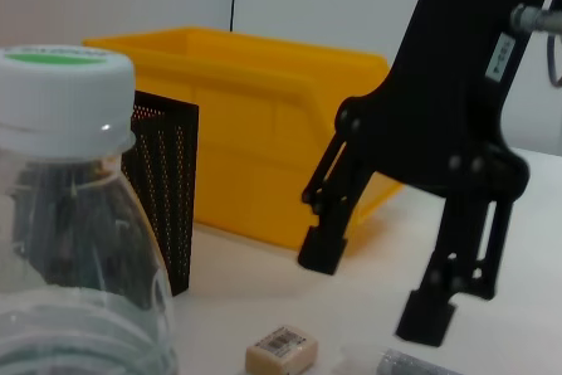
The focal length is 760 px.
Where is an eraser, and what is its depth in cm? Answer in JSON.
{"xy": [281, 351], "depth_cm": 36.7}
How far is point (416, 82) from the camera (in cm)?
31.0
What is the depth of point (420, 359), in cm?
39.5
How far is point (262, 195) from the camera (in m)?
0.514
